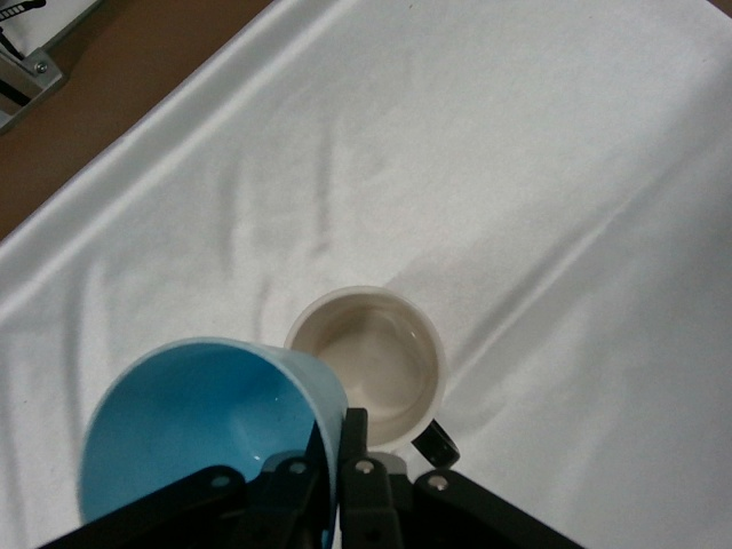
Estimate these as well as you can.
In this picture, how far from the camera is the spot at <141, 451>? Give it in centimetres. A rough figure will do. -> 15 centimetres
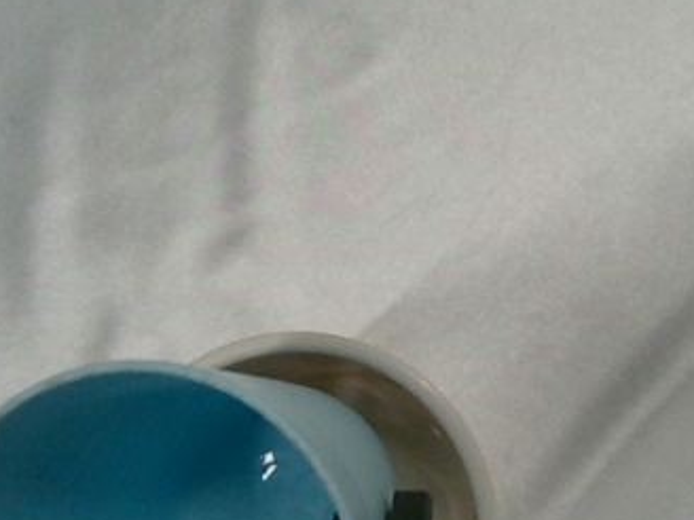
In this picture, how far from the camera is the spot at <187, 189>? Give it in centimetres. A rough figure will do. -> 30 centimetres
